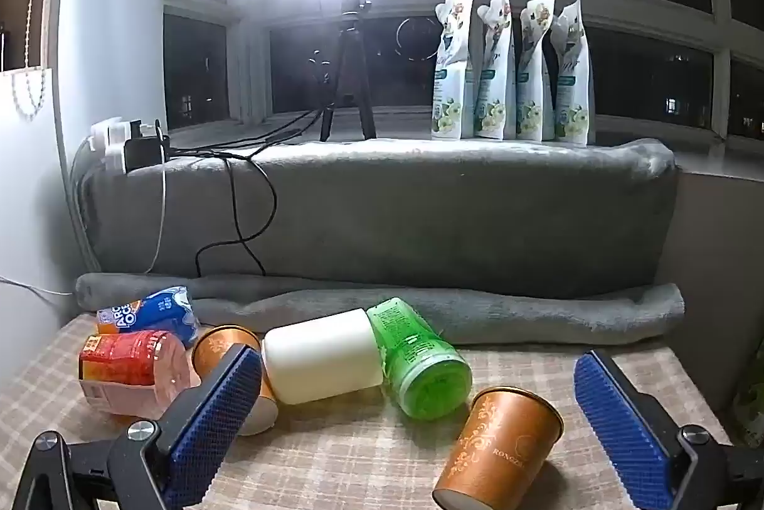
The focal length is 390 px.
Ignoring the half of the frame that the orange paper cup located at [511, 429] is missing from, which half remains to look at, left or right?
A: right
B: left

A

To put the orange paper cup dead centre, is aiming the camera a bit more to the left the correct fix?
A: no
B: yes

A

